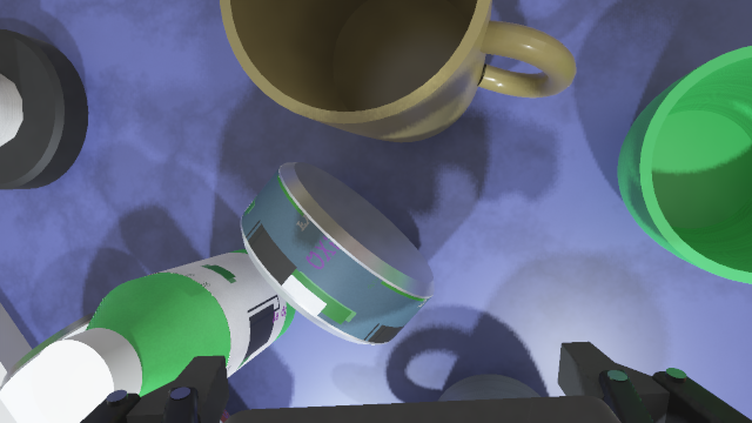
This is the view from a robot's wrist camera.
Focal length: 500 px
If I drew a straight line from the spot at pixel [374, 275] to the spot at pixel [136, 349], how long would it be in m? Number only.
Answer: 0.083
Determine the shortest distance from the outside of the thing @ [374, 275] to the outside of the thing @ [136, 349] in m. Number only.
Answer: 0.023
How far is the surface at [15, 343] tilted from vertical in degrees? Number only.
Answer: 0
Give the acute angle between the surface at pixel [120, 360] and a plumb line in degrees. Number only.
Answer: 0
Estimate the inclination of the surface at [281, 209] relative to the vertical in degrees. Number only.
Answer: 59
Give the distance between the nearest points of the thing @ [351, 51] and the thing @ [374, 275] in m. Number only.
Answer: 0.023
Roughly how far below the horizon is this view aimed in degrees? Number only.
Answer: 78
